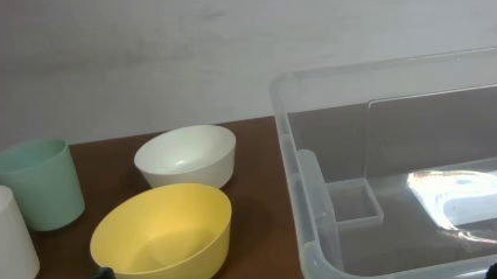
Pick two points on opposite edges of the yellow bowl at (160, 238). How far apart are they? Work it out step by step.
Real span ≈ 11.4 cm
Opposite edges: (93, 232), (228, 241)
Apparent span = √((228 − 93)² + (241 − 232)²) = 135 px
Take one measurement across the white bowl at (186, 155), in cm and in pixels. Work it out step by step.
Real span ≈ 12.1 cm
Opposite edges: (134, 156), (233, 156)
Apparent span = 233 − 134 = 99 px
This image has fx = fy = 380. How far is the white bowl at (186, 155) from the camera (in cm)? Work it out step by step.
Distance = focal length × real span ÷ apparent span = 380 × 12.1 ÷ 99 = 46.4 cm
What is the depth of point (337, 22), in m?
0.586
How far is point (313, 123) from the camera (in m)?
0.394
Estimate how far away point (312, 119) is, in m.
0.392
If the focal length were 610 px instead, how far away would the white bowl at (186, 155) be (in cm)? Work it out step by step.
Distance = focal length × real span ÷ apparent span = 610 × 12.1 ÷ 99 = 74.6 cm
